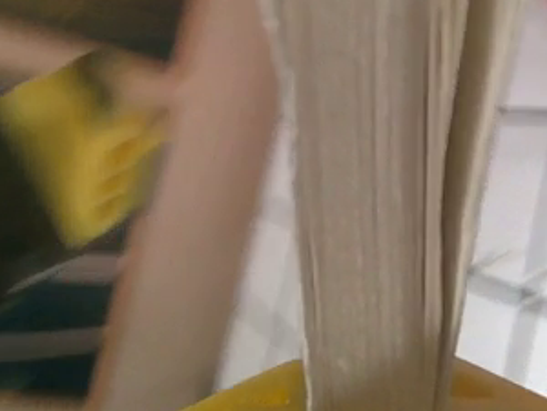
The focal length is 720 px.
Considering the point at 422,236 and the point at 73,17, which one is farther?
the point at 73,17

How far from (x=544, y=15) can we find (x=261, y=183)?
0.406m

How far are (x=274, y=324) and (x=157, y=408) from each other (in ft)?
0.667

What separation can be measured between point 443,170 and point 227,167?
0.724m

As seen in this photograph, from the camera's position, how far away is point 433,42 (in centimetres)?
5.1

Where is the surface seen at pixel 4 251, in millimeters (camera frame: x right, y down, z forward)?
(-86, 14, 245)

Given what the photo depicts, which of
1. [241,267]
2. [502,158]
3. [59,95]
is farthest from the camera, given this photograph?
[241,267]

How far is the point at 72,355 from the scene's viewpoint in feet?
2.465

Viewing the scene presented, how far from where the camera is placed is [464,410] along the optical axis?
0.242 feet

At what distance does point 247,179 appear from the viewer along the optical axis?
784 mm

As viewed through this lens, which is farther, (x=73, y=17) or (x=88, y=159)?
(x=73, y=17)

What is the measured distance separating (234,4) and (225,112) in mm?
116

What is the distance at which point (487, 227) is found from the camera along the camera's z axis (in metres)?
0.415

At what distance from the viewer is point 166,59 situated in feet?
2.458

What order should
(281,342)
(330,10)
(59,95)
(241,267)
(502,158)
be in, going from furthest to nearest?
(241,267), (281,342), (502,158), (59,95), (330,10)

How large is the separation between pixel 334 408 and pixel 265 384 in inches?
0.89

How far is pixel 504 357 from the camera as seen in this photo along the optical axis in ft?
1.260

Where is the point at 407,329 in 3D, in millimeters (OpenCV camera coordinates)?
(11, 10, 60)

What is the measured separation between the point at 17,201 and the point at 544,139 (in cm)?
27.2

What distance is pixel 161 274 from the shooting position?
771mm

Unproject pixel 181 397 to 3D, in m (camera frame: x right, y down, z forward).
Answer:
(-0.094, 0.199, 0.793)

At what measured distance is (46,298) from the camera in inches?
28.97

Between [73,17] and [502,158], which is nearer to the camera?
[502,158]
